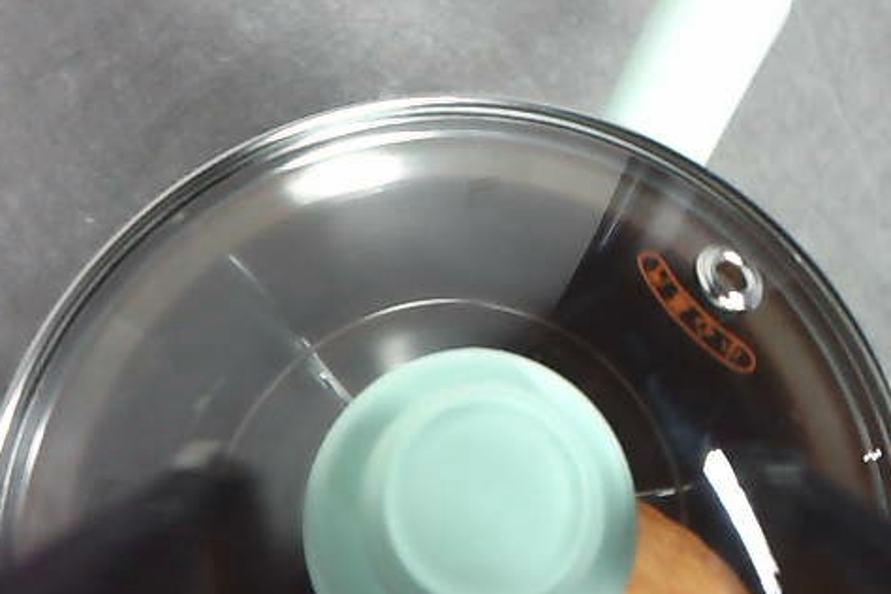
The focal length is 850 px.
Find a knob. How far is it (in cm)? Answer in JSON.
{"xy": [470, 519], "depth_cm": 10.3}
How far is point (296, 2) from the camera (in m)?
0.341
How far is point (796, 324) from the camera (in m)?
0.159
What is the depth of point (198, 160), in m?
0.317
